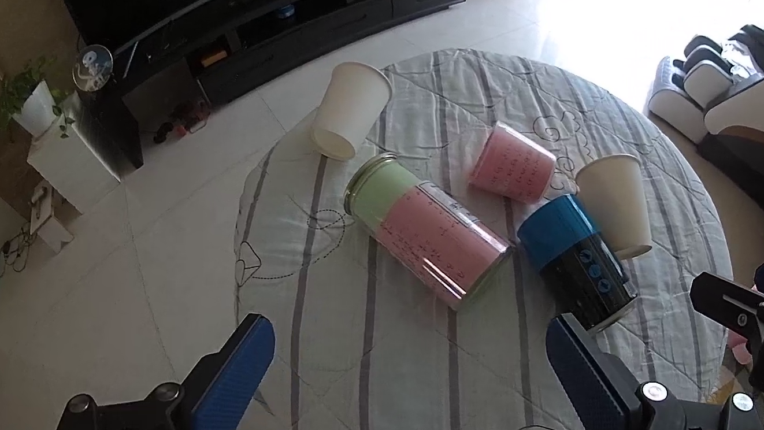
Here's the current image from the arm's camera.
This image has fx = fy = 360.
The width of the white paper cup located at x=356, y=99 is 5.8 centimeters.
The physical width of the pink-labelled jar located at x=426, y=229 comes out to 6.2 centimeters.
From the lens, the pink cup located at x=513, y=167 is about 30.3 centimeters away.
